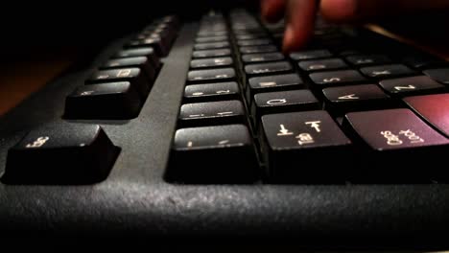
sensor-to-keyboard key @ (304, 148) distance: 0.078 meters.
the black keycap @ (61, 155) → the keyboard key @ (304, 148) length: 0.040 meters.
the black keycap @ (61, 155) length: 0.019 meters.
